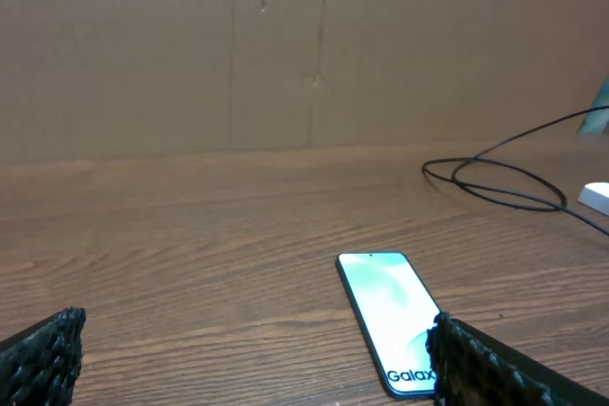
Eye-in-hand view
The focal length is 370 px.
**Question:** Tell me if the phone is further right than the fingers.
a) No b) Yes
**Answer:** b

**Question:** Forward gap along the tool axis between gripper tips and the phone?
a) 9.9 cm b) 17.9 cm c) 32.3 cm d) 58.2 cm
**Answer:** b

